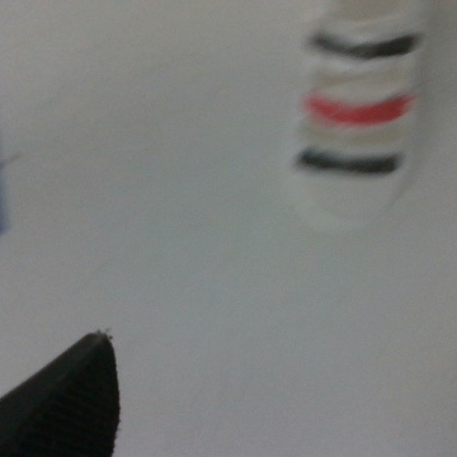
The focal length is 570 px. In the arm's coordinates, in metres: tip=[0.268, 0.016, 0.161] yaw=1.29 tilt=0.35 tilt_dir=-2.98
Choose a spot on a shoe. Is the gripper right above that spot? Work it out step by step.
Shoe: at (356, 121)
Going straight down, the gripper lands at: (319, 288)
Offset right in the image ≈ 0.015 m
Offset up in the image ≈ 0.070 m
Image right, in the arm's axes = (cos(yaw), sin(yaw)) = (cos(1.29), sin(1.29)) = (0.277, 0.961)
Image up, in the arm's axes = (-sin(yaw), cos(yaw)) = (-0.961, 0.277)
Move = offset right × image right + offset up × image up = 0.015 × (0.277, 0.961) + 0.070 × (-0.961, 0.277) = (-0.063, 0.034) m
New position = tip + move = (0.268, 0.016) + (-0.063, 0.034) = (0.205, 0.050) m
Distance to move = √((-0.063)² + 0.034²) = 0.072 m
Lined up (within 0.02 m)? 0.072 ≥ 0.02, so no
